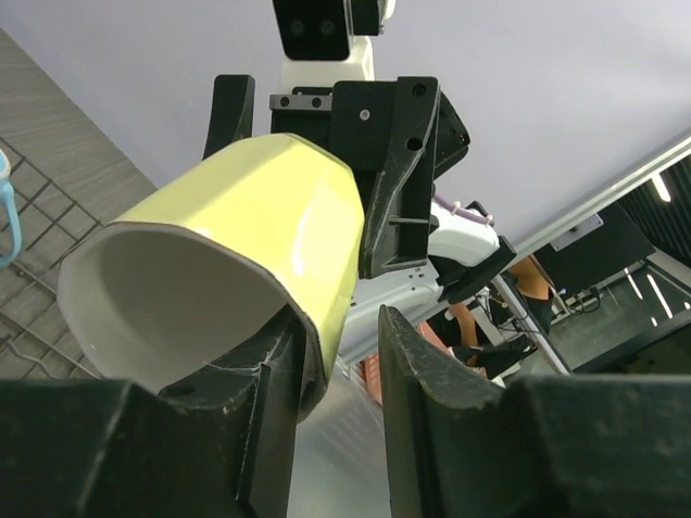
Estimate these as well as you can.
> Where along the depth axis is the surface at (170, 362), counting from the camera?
Around 14.9 cm.
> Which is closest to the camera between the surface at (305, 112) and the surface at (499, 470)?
The surface at (499, 470).
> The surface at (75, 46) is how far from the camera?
Around 70.2 cm.
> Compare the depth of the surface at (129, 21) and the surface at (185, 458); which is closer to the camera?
The surface at (185, 458).
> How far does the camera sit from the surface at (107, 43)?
Around 70.1 cm.
